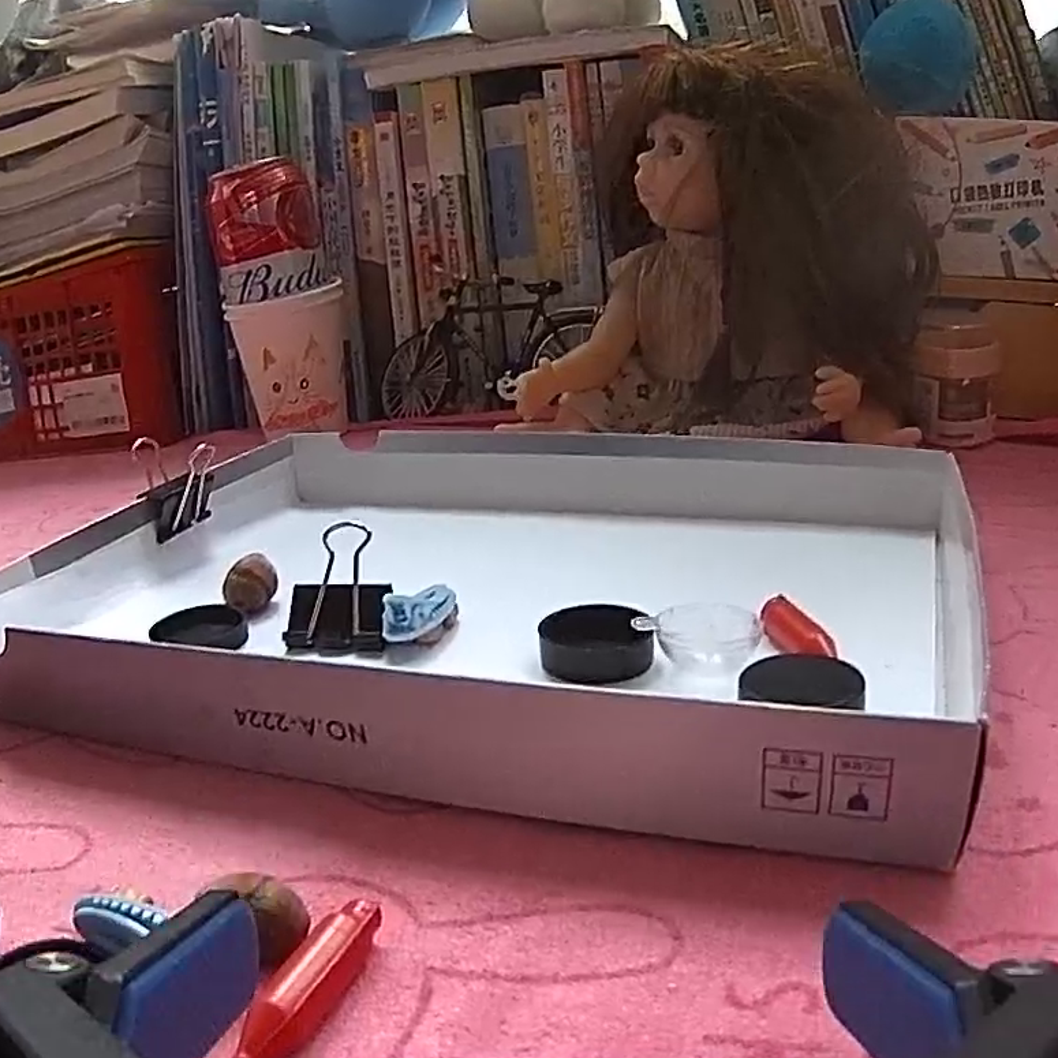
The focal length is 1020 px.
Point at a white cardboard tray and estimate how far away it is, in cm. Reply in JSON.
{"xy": [534, 522], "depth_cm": 41.9}
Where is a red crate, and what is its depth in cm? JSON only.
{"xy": [56, 362], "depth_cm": 67.7}
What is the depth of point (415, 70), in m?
0.582
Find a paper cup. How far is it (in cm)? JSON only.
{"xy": [291, 343], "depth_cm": 58.6}
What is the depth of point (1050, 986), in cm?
8.4
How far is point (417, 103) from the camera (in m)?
0.596
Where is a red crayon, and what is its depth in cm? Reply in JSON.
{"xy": [299, 997], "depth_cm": 16.9}
